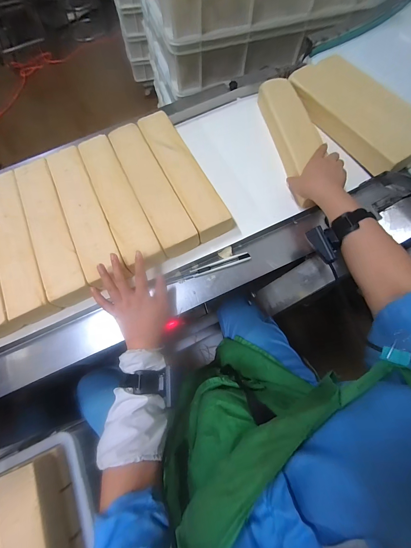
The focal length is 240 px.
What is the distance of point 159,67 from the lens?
0.883m

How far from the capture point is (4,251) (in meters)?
0.483

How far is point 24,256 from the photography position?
47.5 centimetres

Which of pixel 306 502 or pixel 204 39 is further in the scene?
pixel 204 39

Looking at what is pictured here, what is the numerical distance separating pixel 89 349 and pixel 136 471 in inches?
9.40

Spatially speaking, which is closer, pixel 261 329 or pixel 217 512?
pixel 217 512

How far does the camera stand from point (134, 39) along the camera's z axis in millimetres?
1503

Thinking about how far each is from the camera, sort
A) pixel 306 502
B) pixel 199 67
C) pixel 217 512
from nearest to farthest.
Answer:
pixel 306 502
pixel 217 512
pixel 199 67

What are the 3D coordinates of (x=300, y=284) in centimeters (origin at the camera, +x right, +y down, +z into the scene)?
(22.9, 2.4, 59.2)

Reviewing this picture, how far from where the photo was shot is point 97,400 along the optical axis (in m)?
0.580

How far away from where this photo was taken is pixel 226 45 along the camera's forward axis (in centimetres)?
69.4

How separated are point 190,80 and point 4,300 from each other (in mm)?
774

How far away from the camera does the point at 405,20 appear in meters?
0.798

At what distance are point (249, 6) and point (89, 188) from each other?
62.2 centimetres

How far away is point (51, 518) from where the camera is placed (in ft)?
1.404

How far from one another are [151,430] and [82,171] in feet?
1.754

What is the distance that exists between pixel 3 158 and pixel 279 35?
2.028 meters

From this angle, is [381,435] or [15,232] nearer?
[381,435]

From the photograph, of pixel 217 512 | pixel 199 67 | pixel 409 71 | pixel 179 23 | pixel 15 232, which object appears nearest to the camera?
pixel 217 512

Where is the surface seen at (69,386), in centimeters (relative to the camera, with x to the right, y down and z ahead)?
(-37.6, 30.9, 67.6)

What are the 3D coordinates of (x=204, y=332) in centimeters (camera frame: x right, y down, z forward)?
(-0.4, 25.7, 107.8)

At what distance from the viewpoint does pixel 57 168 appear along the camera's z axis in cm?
55.1

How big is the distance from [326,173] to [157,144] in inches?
14.46
